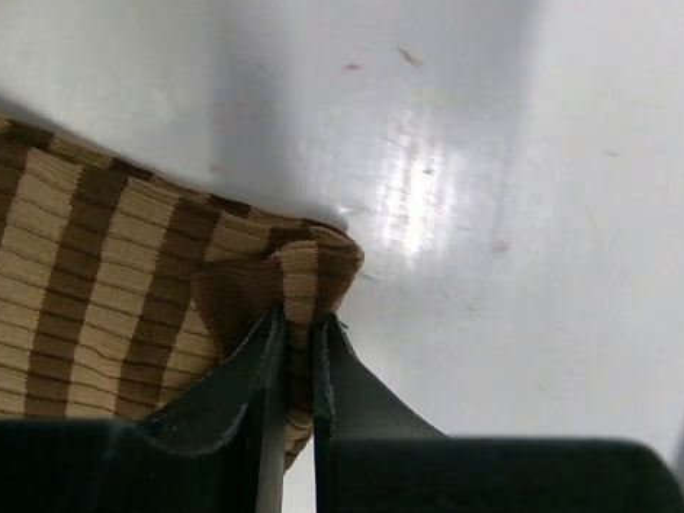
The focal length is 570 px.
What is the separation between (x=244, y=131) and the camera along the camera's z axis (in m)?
0.143

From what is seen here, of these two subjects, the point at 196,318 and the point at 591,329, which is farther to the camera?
the point at 591,329

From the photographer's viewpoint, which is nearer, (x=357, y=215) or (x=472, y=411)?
(x=357, y=215)

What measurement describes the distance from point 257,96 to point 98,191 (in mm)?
46

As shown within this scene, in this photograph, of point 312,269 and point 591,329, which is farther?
point 591,329

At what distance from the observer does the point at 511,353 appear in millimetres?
175

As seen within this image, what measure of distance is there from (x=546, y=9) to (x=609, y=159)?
0.144 ft

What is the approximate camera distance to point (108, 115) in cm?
13.8

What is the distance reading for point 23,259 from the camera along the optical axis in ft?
0.465

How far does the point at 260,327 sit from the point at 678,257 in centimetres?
12.6

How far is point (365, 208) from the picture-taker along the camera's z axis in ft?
0.504

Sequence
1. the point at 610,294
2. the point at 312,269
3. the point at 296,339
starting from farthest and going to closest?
1. the point at 610,294
2. the point at 312,269
3. the point at 296,339

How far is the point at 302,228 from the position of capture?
0.147m

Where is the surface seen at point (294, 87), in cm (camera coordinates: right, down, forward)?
(-1.2, -4.2, 14.1)

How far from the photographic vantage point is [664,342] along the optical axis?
0.179m

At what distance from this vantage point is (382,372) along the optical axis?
6.78 inches

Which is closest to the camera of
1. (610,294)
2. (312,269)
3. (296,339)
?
(296,339)

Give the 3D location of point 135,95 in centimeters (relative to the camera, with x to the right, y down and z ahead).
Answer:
(-5.0, -3.9, 13.7)

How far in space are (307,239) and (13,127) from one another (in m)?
0.076

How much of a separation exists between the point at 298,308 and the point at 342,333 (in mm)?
21

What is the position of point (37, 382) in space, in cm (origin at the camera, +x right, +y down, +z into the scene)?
(-8.3, 3.4, 15.1)

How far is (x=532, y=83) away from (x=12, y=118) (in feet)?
0.424

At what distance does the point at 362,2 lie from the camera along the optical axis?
13.5 cm
